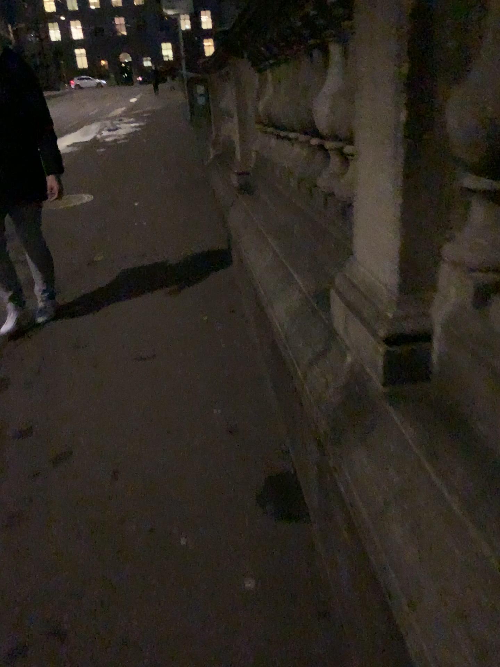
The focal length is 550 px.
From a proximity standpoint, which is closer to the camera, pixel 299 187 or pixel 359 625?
pixel 359 625

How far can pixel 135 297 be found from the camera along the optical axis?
3.68 meters

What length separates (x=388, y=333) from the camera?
121 centimetres

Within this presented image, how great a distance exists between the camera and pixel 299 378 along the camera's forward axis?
1.65 meters

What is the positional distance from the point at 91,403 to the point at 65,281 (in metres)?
1.81

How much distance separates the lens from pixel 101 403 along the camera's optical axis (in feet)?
8.22

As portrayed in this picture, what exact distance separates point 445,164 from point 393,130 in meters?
0.14

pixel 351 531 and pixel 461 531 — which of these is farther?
pixel 351 531

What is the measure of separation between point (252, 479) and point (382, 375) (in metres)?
0.90

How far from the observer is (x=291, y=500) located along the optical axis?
1.84 m

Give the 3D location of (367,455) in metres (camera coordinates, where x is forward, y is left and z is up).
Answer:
(1.13, -0.24, -0.27)

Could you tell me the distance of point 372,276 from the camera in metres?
1.27

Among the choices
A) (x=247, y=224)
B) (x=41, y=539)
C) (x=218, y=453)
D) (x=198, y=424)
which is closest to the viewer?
(x=41, y=539)

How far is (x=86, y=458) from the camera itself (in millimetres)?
2152

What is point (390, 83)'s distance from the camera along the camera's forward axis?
1.08 metres

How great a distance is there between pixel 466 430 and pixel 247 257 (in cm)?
188

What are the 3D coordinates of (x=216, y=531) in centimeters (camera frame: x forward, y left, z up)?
(175, 10, -65)

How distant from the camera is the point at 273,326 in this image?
2.02 metres

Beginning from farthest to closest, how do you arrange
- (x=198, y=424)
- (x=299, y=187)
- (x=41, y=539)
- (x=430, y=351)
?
(x=299, y=187), (x=198, y=424), (x=41, y=539), (x=430, y=351)

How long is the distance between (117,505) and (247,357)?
3.47 ft

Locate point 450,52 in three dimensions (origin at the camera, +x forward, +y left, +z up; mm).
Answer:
(988, -361, 490)

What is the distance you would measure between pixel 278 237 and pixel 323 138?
0.55 metres

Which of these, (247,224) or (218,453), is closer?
(218,453)
